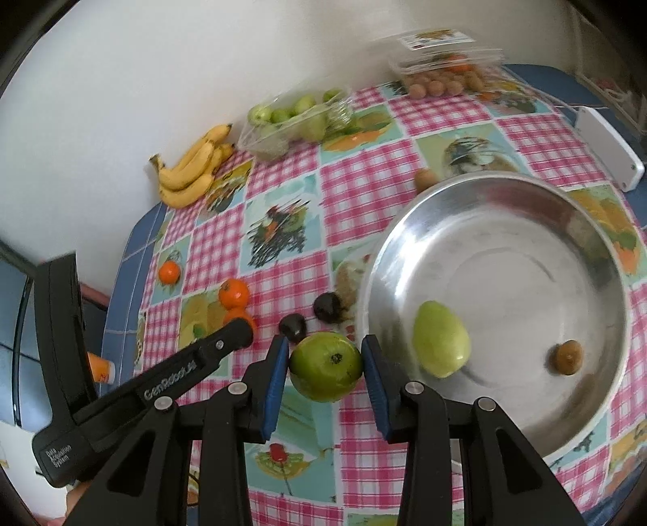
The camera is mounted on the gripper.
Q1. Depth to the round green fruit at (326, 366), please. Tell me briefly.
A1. I'd estimate 10.0 centimeters.

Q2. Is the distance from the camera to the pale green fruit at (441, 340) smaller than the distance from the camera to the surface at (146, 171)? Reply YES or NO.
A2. YES

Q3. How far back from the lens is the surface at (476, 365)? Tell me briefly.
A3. Close to 15.4 centimeters.

